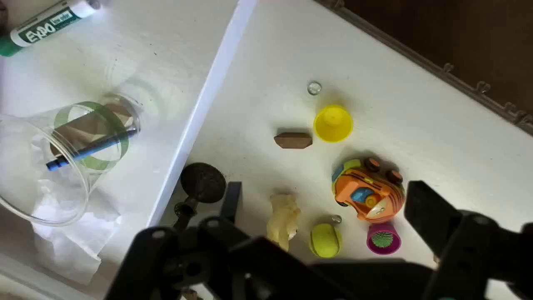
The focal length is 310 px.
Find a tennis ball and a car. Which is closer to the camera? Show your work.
Tennis ball: at (326, 238), depth: about 55.0 cm
Car: at (371, 192), depth: about 48.0 cm
Comparison: 48.0 < 55.0
Closer to the camera: car
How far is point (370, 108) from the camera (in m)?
0.475
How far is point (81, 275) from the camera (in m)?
0.716
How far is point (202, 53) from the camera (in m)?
0.473
